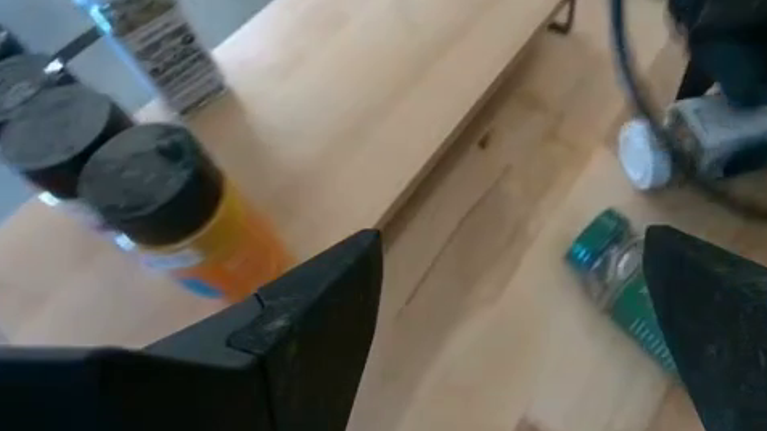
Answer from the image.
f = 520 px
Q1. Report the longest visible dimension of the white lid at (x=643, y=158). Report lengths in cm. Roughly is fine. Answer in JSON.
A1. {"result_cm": 4}

